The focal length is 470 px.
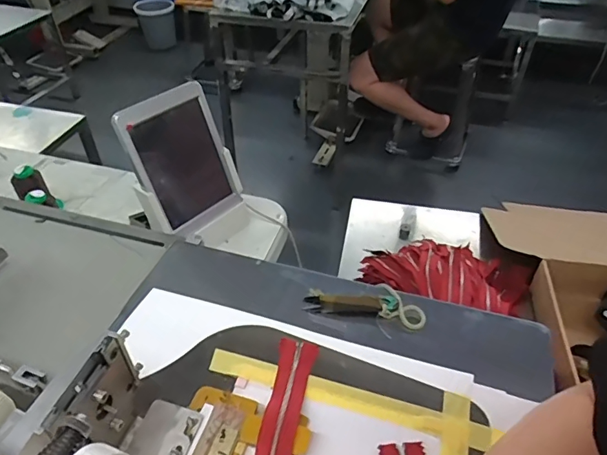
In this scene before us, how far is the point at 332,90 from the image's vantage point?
2.46 metres

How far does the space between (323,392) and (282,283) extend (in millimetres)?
145

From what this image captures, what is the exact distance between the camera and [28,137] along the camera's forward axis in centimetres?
156.5

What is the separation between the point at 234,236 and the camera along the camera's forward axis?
803mm

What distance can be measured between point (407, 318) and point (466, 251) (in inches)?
15.82

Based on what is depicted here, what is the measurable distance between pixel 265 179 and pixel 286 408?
1.83m

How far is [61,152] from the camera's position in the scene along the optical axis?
2.30 metres

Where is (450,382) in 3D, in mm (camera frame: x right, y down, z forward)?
(145, 153, 463)

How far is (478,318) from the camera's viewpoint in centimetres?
52.1

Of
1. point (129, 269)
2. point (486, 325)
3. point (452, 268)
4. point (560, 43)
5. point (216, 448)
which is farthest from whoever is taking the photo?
point (560, 43)

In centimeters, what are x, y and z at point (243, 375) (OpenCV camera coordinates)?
(-5.9, 14.7, 46.4)

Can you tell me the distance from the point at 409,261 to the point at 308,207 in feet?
4.37

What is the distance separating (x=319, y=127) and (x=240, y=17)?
0.82 m

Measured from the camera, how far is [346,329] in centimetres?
50.9

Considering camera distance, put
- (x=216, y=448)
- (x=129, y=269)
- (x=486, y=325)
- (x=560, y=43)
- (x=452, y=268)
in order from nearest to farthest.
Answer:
1. (x=216, y=448)
2. (x=486, y=325)
3. (x=129, y=269)
4. (x=452, y=268)
5. (x=560, y=43)

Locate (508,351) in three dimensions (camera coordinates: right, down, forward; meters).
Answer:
(0.216, 0.130, 0.492)

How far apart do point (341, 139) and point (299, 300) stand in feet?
5.63

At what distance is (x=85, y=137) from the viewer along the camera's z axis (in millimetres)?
1689

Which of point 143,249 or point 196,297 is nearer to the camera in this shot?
point 196,297

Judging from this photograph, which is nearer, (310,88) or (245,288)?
(245,288)

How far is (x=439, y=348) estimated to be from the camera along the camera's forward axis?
1.615 feet

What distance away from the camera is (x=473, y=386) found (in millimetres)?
462

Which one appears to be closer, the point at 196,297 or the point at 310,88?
the point at 196,297
